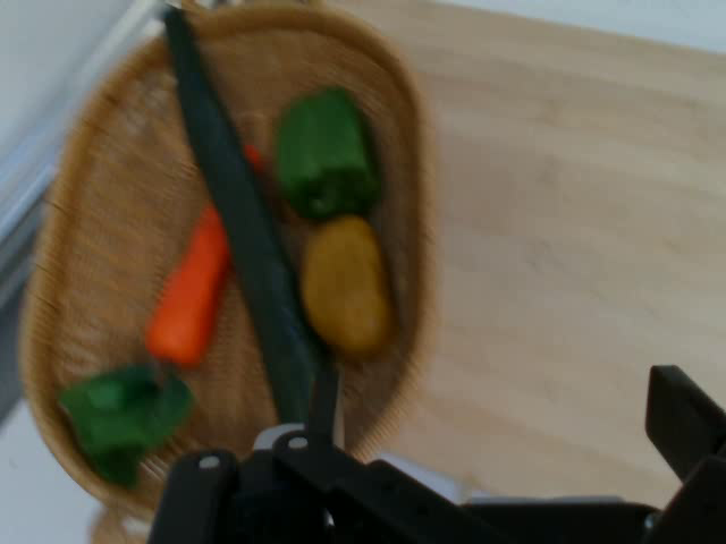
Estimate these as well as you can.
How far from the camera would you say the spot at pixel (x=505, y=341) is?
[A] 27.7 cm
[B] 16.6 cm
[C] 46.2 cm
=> C
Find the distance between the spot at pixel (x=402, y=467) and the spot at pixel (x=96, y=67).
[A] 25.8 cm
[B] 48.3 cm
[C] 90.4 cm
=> B
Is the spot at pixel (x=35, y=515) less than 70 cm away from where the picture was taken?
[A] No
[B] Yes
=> B
